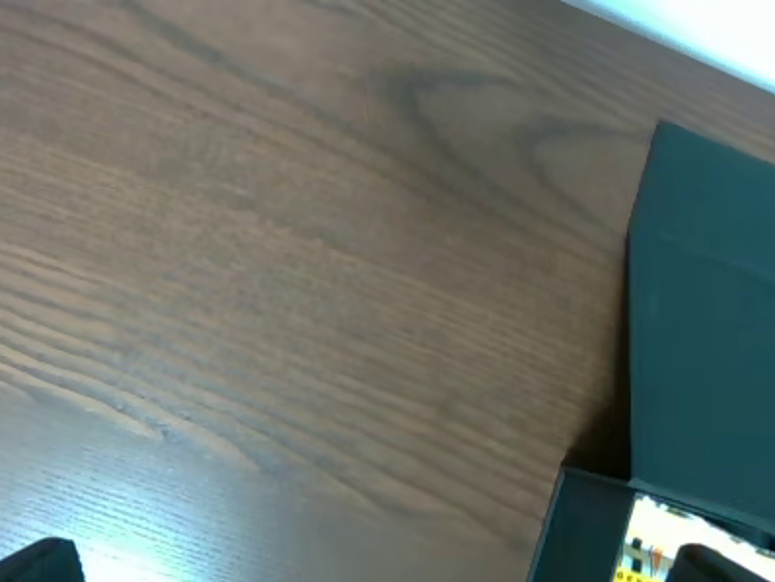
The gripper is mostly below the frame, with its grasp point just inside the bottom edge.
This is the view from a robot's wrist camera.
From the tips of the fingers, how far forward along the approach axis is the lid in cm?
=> Looking down the gripper's axis, the fingertips are behind the lid by 23.2 cm.
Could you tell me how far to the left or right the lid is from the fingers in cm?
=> Seen from the wrist camera, the lid is offset from the fingertips by 23.4 cm to the right.
